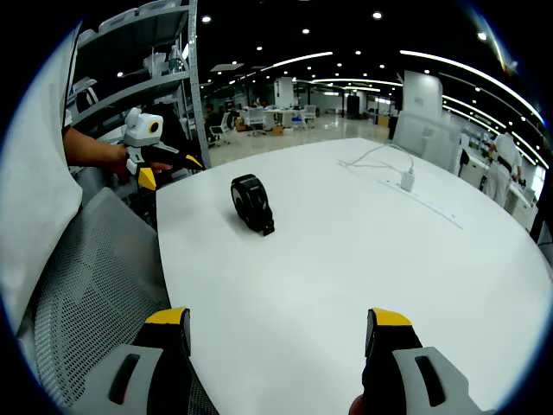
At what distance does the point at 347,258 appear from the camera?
25.4cm

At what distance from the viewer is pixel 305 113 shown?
412.8cm

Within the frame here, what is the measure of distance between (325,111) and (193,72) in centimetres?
534.3

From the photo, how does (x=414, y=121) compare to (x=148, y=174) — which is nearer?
(x=148, y=174)

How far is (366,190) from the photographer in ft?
1.325

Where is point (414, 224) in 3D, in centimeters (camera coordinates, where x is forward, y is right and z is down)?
(29.9, 27.8, 1.0)

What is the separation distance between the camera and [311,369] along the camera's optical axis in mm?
138

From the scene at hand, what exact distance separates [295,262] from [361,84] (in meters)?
6.345

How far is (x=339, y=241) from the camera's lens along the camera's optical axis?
0.281 m

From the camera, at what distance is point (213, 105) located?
446.0 cm

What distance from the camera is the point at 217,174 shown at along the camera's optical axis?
0.553m

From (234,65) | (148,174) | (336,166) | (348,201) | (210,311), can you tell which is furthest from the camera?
(234,65)

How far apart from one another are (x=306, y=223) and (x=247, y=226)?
10.4 centimetres

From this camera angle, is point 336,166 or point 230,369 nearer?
point 230,369

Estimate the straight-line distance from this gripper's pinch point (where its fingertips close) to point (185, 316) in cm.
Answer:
7.0

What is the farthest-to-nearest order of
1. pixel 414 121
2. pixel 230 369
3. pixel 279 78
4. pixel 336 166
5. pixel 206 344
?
1. pixel 279 78
2. pixel 414 121
3. pixel 336 166
4. pixel 206 344
5. pixel 230 369

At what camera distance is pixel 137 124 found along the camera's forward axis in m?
0.233

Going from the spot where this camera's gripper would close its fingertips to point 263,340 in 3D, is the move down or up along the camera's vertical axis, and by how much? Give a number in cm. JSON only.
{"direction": "down", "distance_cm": 7.0}

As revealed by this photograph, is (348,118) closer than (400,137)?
No

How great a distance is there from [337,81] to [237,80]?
3.134 meters

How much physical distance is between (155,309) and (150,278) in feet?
0.205

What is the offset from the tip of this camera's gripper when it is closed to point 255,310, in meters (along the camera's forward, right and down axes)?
(0.073, -0.031, 0.047)

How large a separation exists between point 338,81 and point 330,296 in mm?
6326

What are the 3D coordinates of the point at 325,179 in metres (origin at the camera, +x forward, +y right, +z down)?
(0.454, 0.122, -0.103)

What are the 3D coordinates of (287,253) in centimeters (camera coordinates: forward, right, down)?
(26.9, 1.4, 5.1)

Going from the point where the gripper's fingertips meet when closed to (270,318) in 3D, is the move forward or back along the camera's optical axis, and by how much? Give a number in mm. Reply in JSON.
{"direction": "forward", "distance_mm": 65}

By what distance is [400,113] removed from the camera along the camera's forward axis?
80.3 cm
